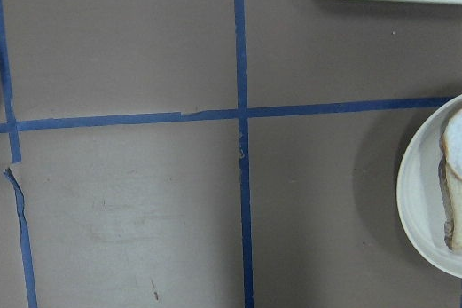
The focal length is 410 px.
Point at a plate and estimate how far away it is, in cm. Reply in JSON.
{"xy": [419, 199], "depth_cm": 43.2}
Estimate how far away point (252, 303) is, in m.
0.458
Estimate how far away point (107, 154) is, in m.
0.433
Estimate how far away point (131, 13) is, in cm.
41.0
